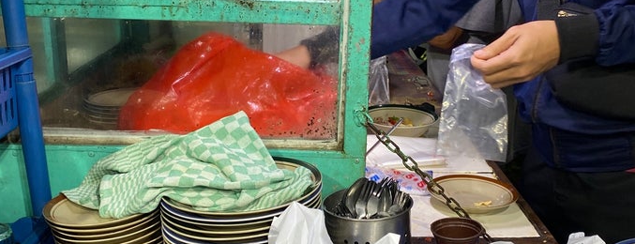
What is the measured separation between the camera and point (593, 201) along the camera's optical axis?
1.74 metres

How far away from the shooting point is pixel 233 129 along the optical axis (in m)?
1.15

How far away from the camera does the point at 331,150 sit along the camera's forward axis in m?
1.30

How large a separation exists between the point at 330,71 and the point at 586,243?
1.84ft

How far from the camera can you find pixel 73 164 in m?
1.29

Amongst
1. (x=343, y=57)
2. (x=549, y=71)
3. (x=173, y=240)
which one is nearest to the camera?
(x=173, y=240)

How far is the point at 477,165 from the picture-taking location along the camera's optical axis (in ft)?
6.15

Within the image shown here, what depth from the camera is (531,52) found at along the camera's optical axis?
1459 mm

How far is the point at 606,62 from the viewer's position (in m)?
1.55

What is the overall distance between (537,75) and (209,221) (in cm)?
104

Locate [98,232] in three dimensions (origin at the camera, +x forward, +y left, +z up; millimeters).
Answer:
(1037, 355, -179)

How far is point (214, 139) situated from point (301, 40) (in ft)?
0.88

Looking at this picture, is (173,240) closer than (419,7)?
Yes

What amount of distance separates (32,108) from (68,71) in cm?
19

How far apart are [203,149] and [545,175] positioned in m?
1.17

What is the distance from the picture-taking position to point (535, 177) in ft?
6.33

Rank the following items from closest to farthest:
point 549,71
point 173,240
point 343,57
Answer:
1. point 173,240
2. point 343,57
3. point 549,71

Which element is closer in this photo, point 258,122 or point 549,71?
point 258,122

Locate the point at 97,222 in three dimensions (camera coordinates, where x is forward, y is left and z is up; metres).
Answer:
(1.04, 0.36, -0.16)

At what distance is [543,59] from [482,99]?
27.9 inches

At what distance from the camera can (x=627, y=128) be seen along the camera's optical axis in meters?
1.63

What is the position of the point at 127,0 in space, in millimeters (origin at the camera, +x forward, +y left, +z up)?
(1188, 354, 226)

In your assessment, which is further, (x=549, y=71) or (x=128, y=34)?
(x=549, y=71)
